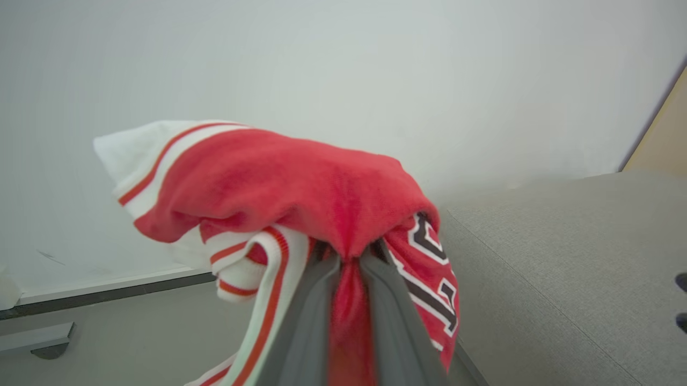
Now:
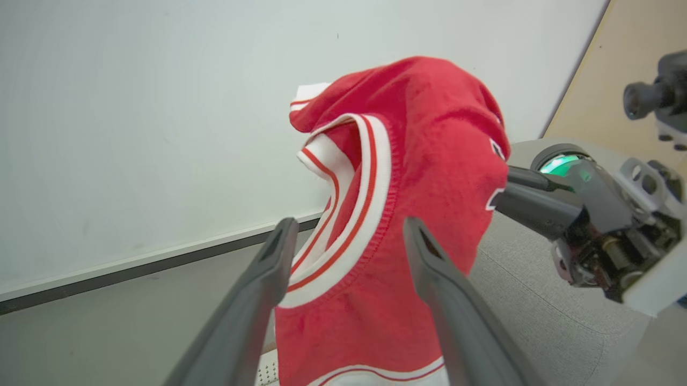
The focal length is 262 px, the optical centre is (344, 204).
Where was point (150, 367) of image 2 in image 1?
[213, 358]
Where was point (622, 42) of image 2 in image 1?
out of view
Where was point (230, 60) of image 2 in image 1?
[307, 81]
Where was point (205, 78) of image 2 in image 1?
[284, 98]
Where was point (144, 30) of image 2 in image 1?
[236, 56]
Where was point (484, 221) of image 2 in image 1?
moved
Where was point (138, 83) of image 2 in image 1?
[227, 103]
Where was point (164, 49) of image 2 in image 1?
[251, 73]
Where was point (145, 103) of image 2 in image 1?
[232, 120]
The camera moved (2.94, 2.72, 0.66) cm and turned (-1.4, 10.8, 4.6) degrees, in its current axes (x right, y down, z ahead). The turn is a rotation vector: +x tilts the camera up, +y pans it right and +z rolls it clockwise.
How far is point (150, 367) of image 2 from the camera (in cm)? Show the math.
Match in image 1: (213, 358)
Lens distortion: too large to triangulate
Estimated depth: about 54.0 cm
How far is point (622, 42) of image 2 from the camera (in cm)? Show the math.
Match in image 1: out of view, so can't triangulate
Estimated depth: about 84.9 cm
